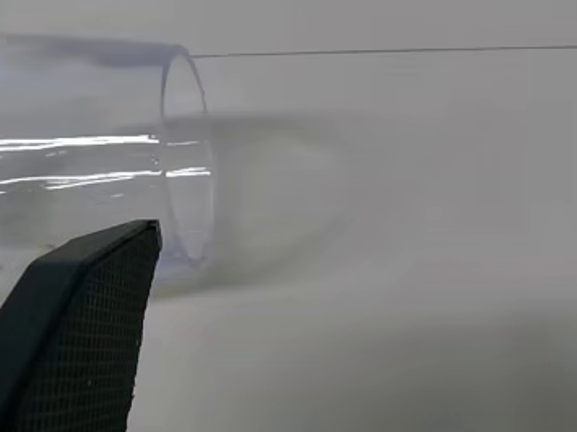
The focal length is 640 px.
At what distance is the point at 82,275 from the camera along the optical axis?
72 mm

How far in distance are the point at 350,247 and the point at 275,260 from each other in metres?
0.022

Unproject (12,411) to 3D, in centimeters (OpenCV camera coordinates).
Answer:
(-2.5, 1.7, 5.9)

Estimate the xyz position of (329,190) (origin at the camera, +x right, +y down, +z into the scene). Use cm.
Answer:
(1.2, -0.8, 19.7)

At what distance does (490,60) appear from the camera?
22.0 centimetres

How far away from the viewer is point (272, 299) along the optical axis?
175 mm

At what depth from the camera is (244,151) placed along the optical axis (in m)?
0.202

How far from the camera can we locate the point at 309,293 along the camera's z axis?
176 millimetres

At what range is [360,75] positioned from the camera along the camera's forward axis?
0.219 meters

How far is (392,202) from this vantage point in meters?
0.192

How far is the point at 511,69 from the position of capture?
0.714 feet

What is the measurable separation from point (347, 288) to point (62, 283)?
11.4cm

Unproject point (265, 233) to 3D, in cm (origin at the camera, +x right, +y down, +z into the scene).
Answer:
(-0.7, 0.5, 18.9)

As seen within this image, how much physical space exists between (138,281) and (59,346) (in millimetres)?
27

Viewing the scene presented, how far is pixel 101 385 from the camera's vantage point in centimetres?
7.8
